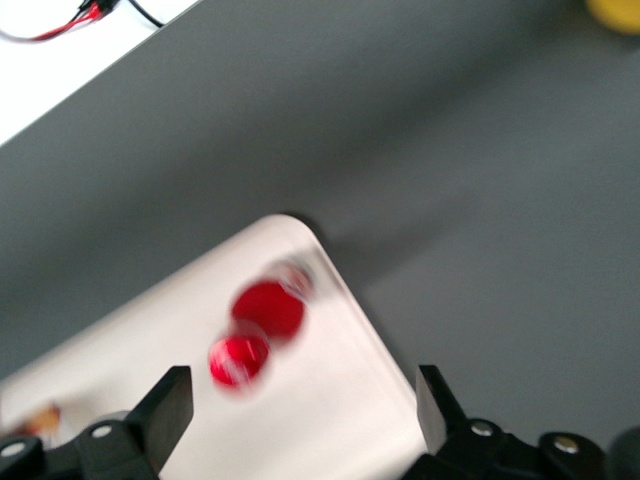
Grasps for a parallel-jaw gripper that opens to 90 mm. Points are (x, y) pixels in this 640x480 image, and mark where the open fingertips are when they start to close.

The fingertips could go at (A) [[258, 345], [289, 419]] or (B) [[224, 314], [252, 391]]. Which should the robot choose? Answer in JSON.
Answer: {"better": "B", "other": "finger_hits_object"}

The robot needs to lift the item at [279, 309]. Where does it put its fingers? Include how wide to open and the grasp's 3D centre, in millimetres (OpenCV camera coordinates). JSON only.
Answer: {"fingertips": [[229, 305], [262, 395]], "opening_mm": 73, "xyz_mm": [-59, 82, 287]}

